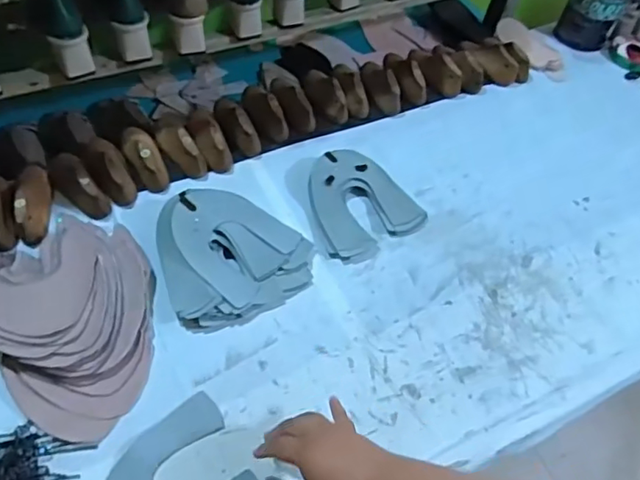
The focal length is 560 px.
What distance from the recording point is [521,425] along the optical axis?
2.274 feet

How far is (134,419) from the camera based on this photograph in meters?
0.67

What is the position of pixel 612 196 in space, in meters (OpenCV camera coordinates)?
(0.487, -0.073, 0.934)

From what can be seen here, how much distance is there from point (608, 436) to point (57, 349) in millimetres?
1441

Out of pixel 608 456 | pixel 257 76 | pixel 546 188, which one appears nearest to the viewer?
pixel 546 188

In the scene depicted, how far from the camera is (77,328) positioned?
0.68 metres

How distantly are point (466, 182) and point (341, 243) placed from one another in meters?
0.26

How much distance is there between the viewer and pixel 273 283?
2.563ft

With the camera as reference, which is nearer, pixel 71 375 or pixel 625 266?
pixel 71 375

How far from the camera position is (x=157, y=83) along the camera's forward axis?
121.4cm

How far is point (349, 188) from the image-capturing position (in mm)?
898

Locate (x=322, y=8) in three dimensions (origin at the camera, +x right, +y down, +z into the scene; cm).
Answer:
(0.5, -42.7, 103.4)

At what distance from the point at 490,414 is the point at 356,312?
0.715ft

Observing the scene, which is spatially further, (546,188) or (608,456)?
(608,456)

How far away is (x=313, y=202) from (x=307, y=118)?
0.533 ft

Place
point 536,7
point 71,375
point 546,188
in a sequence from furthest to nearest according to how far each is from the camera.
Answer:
point 536,7
point 546,188
point 71,375

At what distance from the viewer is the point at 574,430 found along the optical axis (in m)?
1.52

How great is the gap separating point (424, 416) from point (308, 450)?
214mm

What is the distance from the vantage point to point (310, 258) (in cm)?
83.0

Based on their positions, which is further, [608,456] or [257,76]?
[608,456]

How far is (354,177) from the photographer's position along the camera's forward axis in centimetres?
89.8

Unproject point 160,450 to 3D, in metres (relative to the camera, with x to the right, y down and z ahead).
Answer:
(-0.187, 0.247, 0.657)

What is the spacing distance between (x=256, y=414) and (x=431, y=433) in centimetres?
21.8
